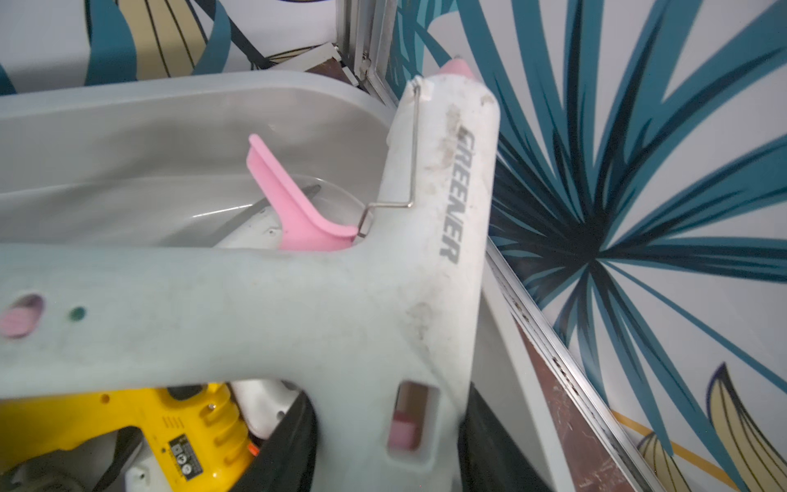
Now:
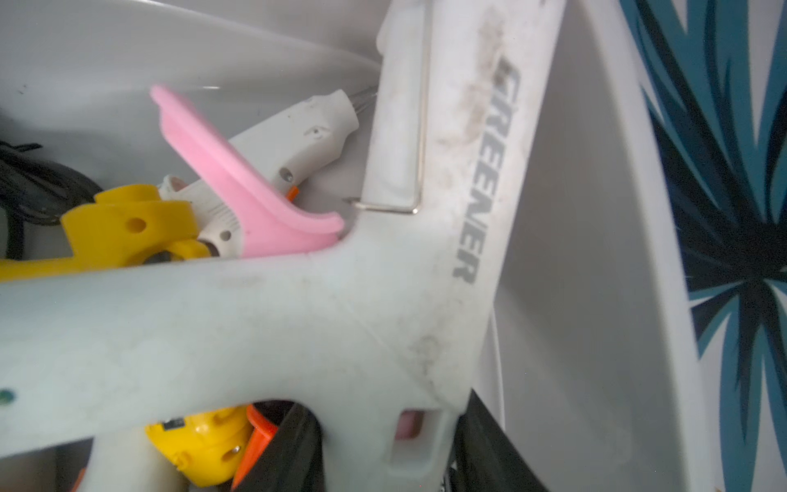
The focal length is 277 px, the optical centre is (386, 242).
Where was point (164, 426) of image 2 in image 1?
[186, 477]
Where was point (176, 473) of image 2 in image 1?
out of view
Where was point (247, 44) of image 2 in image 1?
[212, 187]
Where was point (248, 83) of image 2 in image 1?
[215, 209]
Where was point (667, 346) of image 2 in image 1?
[495, 319]
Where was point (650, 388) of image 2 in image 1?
[498, 347]
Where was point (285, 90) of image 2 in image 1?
[243, 207]
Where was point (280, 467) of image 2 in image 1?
on the gripper
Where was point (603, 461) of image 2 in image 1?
[497, 408]
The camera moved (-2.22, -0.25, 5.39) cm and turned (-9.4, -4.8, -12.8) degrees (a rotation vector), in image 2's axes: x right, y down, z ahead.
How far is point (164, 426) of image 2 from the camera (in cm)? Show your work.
Match in image 1: (186, 477)
Lens distortion: small, but non-square pixels can throw off triangulation
Depth by eye ≈ 9.8 cm
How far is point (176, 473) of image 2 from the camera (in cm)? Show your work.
Match in image 1: out of view, so can't triangulate
Depth by eye ≈ 11.2 cm
